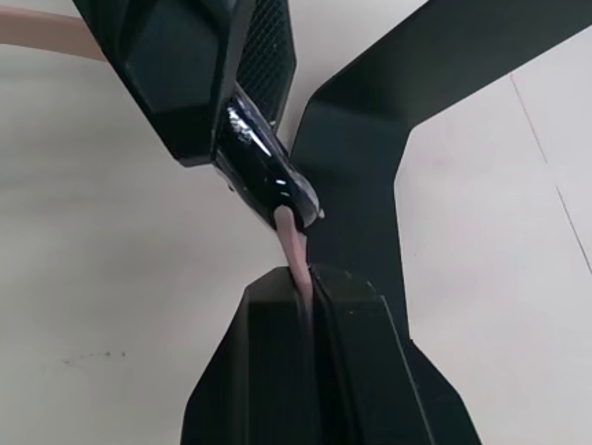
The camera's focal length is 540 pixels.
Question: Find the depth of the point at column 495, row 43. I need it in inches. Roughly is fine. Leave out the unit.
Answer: 8

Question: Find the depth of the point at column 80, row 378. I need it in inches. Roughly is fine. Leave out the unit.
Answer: 6

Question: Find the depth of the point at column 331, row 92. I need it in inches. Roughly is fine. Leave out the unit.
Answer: 9

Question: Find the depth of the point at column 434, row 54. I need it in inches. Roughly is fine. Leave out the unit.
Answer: 8

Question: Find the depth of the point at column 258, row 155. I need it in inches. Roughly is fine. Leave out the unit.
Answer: 3

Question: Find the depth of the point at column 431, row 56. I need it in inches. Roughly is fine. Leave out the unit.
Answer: 8

